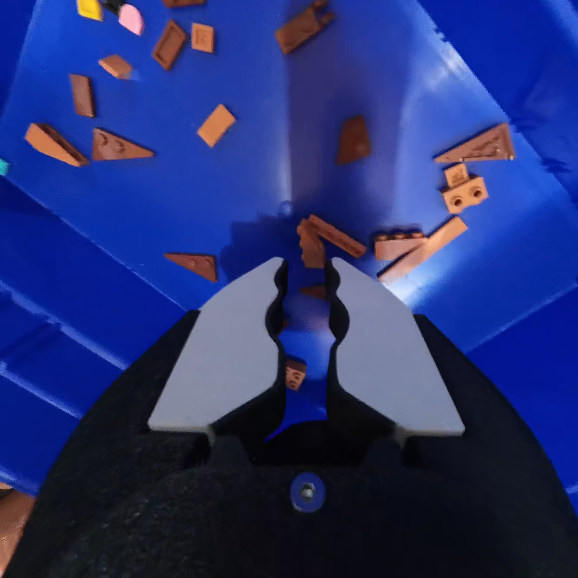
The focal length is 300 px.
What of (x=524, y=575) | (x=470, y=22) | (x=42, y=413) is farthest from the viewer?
(x=42, y=413)

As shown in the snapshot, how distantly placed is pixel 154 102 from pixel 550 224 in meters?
0.19

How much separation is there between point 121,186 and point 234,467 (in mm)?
154

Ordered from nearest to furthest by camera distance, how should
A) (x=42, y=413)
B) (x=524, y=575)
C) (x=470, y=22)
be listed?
(x=524, y=575)
(x=470, y=22)
(x=42, y=413)

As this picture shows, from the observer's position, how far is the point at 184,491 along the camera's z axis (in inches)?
2.03

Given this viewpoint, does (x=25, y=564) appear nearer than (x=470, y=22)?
Yes

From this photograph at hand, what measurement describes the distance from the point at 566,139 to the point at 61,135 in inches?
8.43

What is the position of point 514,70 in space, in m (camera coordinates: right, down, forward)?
(0.074, -0.072, 0.093)

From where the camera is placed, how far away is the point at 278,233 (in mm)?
157

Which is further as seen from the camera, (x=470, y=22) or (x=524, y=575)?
(x=470, y=22)

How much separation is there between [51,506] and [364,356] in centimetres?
6.8

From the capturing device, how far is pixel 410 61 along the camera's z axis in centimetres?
11.3

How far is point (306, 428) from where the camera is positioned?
0.15 meters

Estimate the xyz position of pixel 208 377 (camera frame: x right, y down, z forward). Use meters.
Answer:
(-0.019, 0.021, 0.075)

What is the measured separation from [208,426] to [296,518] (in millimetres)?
25

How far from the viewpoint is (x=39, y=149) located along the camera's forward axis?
151 millimetres

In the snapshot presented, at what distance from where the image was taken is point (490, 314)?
15.7 centimetres

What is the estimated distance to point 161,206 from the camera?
0.16 meters

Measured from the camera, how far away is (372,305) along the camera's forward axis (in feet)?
0.32

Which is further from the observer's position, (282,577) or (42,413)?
(42,413)

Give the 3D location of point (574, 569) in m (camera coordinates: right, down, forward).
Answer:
(0.043, 0.042, 0.044)

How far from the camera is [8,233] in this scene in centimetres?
15.4

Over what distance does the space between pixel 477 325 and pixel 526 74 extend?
0.386 ft
